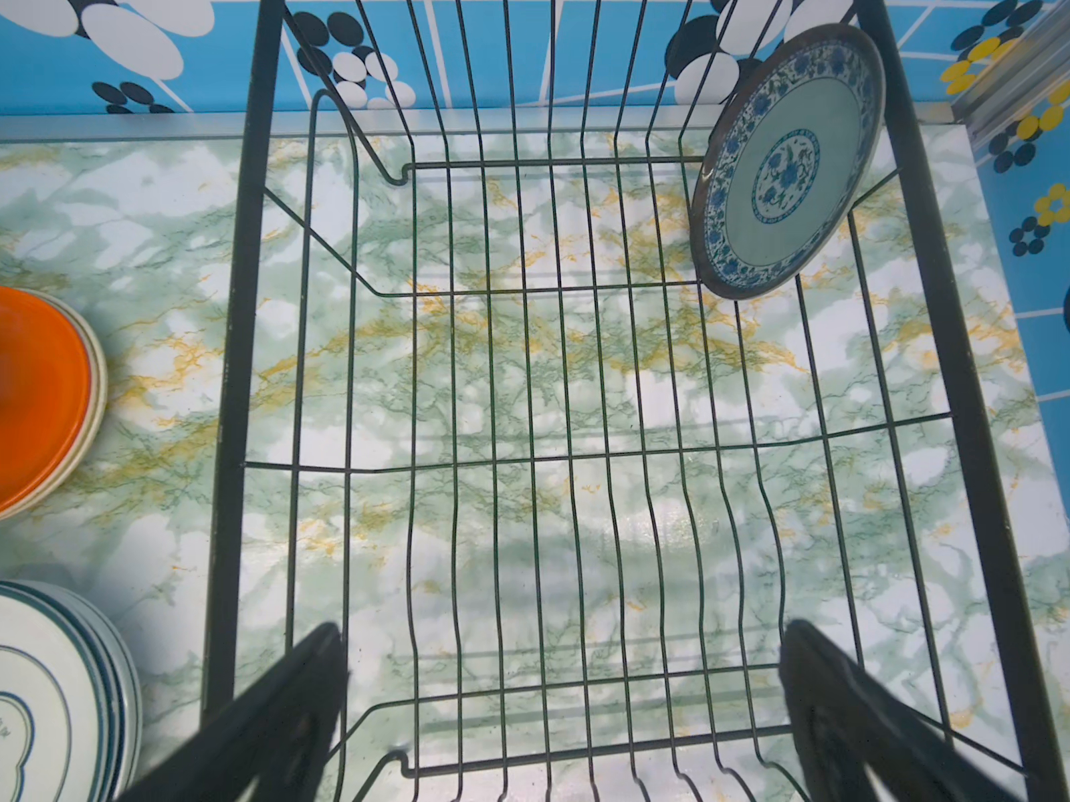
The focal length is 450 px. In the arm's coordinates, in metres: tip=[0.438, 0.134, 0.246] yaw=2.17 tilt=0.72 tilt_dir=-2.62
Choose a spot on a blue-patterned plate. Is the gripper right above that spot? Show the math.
Blue-patterned plate: pixel (795, 131)
Where the gripper would land: (531, 557)
Offset right in the image ≈ 0.163 m
Offset up in the image ≈ 0.251 m
Image right, in the arm's axes = (cos(yaw), sin(yaw)) = (cos(2.17), sin(2.17)) = (-0.564, 0.826)
Image up, in the arm's axes = (-sin(yaw), cos(yaw)) = (-0.826, -0.564)
Move = offset right × image right + offset up × image up = 0.163 × (-0.564, 0.826) + 0.251 × (-0.826, -0.564) = (-0.299, -0.007) m
Target = tip + move = (0.438, 0.134) + (-0.299, -0.007) = (0.139, 0.127) m
Distance to move = √((-0.299)² + (-0.007)²) = 0.299 m
Lined up (within 0.02 m)? 0.299 ≥ 0.02, so no
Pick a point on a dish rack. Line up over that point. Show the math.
Dish rack: pixel (568, 494)
Where the gripper would land: (531, 557)
Offset right in the image ≈ 0.026 m
Offset up in the image ≈ 0.040 m
Image right, in the arm's axes = (cos(yaw), sin(yaw)) = (cos(2.17), sin(2.17)) = (-0.564, 0.826)
Image up, in the arm's axes = (-sin(yaw), cos(yaw)) = (-0.826, -0.564)
Move = offset right × image right + offset up × image up = 0.026 × (-0.564, 0.826) + 0.040 × (-0.826, -0.564) = (-0.048, -0.001) m
Target = tip + move = (0.438, 0.134) + (-0.048, -0.001) = (0.390, 0.133) m
Distance to move = √((-0.048)² + (-0.001)²) = 0.048 m
Lined up already (within 0.02 m)? 0.048 ≥ 0.02, so no
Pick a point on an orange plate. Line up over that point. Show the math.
Orange plate: pixel (37, 352)
Where the gripper would land: (531, 557)
Offset right in the image ≈ -0.346 m
Offset up in the image ≈ 0.126 m
Image right, in the arm's axes = (cos(yaw), sin(yaw)) = (cos(2.17), sin(2.17)) = (-0.564, 0.826)
Image up, in the arm's axes = (-sin(yaw), cos(yaw)) = (-0.826, -0.564)
Move = offset right × image right + offset up × image up = -0.346 × (-0.564, 0.826) + 0.126 × (-0.826, -0.564) = (0.091, -0.357) m
Target = tip + move = (0.438, 0.134) + (0.091, -0.357) = (0.529, -0.223) m
Distance to move = √(0.091² + (-0.357)²) = 0.368 m
Lined up already (within 0.02 m)? 0.368 ≥ 0.02, so no
